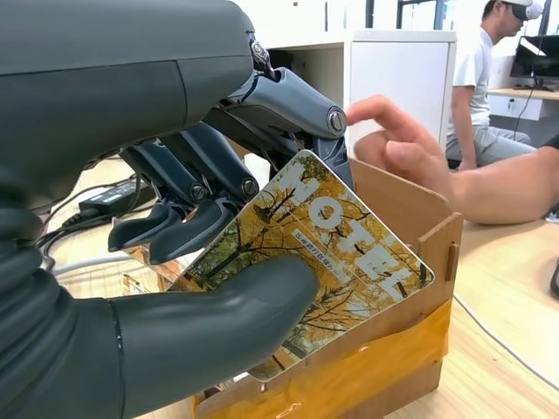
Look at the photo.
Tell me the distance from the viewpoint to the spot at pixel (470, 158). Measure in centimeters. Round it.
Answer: 178 cm
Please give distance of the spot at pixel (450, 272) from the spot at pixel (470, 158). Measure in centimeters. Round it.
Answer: 179 cm
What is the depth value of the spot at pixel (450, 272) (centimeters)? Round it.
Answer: 22 cm
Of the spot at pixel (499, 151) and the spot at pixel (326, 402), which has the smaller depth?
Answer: the spot at pixel (326, 402)
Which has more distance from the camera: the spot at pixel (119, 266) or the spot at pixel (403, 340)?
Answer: the spot at pixel (119, 266)
